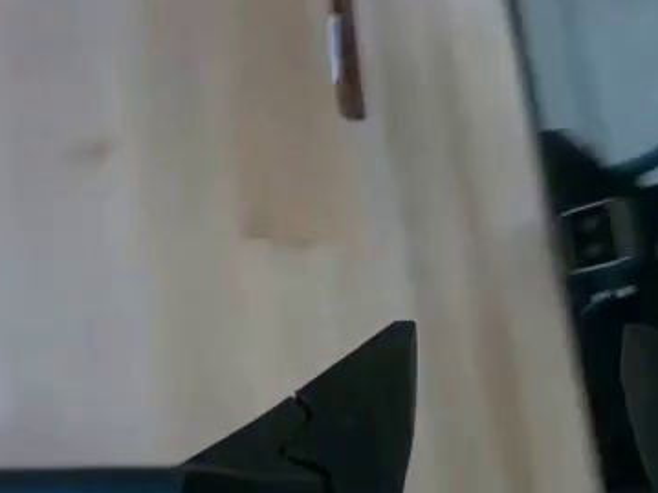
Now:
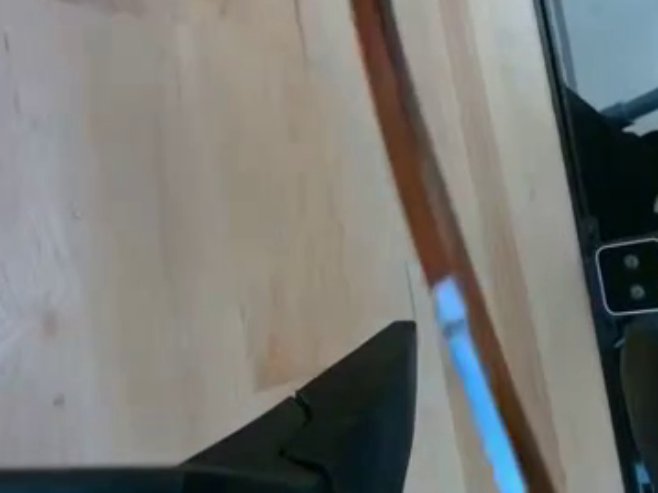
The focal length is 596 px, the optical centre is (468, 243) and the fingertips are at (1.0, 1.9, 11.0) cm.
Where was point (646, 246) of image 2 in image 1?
[600, 210]
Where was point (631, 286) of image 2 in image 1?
[589, 245]
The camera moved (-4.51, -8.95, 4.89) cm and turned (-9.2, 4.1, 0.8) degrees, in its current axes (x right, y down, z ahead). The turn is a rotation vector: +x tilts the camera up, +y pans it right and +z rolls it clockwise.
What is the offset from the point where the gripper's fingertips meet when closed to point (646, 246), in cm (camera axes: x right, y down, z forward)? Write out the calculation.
In image 1: (600, 210)
Lens distortion: small
Without the rotation = (600, 210) rotated by (9.2, -4.1, -0.8) degrees = (557, 112)
Shift in y = 112 - 246 = -134 px
Pixels from centre = 112 - 243 = -131 px
Depth = (focal length · move down - pixels from centre · move ahead) / shift = (596 · (-8.95) - (-131) · 4.89) / (-134) = (-5334.2 - (-640.59)) / (-134) = -4693.61 / (-134) = 35.0 cm
Right of the camera = (x - centre x) · depth / focal length = (646 - 468) · 35.0 / 596 = 10.5 cm
Down from the camera = (y - centre y) · depth / focal length = (246 - 243) · 35.0 / 596 = 0.2 cm
Offset = (right, down, depth) - fingertips = (10.5, 0.2, 35.0) - (1.0, 1.9, 11.0) = (9.5, -1.7, 24.0) cm
Would closing now pinch that exact spot? no
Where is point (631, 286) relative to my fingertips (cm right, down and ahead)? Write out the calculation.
In image 1: (589, 245)
Lens distortion: small
Without the rotation = (589, 245) rotated by (9.2, -4.1, -0.8) degrees = (546, 148)
Shift in y = 148 - 286 = -138 px
Pixels from centre = 148 - 243 = -95 px
Depth = (focal length · move down - pixels from centre · move ahead) / shift = (596 · (-8.95) - (-95) · 4.89) / (-138) = (-5334.2 - (-464.55)) / (-138) = -4869.65 / (-138) = 35.3 cm
Right of the camera = (x - centre x) · depth / focal length = (631 - 468) · 35.3 / 596 = 9.7 cm
Down from the camera = (y - centre y) · depth / focal length = (286 - 243) · 35.3 / 596 = 2.5 cm
Offset = (right, down, depth) - fingertips = (9.7, 2.5, 35.3) - (1.0, 1.9, 11.0) = (8.7, 0.6, 24.3) cm
Would closing now pinch that exact spot? no
